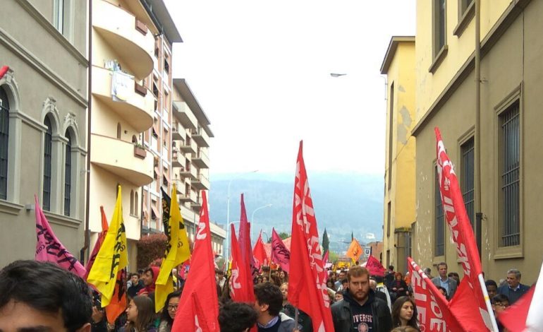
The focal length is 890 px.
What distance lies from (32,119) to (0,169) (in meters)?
2.06

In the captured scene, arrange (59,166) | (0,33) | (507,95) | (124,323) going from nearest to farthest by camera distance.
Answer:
(124,323), (507,95), (0,33), (59,166)

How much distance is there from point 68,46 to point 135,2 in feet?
51.3

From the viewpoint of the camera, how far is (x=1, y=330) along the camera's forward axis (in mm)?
2334

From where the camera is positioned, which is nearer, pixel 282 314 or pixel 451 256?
pixel 282 314

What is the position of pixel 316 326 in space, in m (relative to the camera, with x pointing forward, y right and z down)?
(8.44, 0.43, 1.52)

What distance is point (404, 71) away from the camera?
36.5 metres

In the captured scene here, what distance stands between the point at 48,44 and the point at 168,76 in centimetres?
3797

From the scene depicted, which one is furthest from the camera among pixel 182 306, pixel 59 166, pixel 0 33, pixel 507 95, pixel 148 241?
pixel 148 241

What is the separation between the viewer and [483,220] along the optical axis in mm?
16359

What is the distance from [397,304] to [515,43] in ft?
21.5

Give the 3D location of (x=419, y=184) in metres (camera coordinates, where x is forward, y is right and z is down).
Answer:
(25.52, 4.24, 0.51)

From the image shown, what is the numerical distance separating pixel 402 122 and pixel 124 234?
85.6 ft

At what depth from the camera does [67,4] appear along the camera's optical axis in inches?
914

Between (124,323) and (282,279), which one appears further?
(282,279)

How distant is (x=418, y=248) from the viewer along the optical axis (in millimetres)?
26250

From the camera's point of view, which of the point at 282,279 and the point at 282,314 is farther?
the point at 282,279

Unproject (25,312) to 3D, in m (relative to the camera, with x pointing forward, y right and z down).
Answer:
(2.34, -0.64, 0.38)

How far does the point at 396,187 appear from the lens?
121ft

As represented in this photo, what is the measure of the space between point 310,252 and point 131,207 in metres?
31.2

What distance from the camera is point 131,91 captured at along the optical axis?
113ft

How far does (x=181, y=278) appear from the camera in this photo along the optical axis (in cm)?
1927

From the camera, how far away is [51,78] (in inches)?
830
